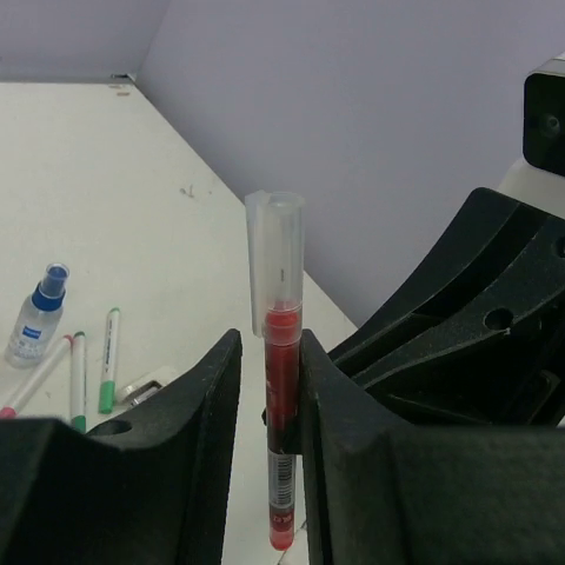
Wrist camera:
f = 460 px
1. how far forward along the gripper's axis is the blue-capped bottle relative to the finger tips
15.3 cm
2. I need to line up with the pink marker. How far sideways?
Left: 21.7 cm
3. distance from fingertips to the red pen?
5.8 cm
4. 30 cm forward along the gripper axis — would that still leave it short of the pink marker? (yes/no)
No
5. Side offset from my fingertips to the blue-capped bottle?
Left: 19.6 cm
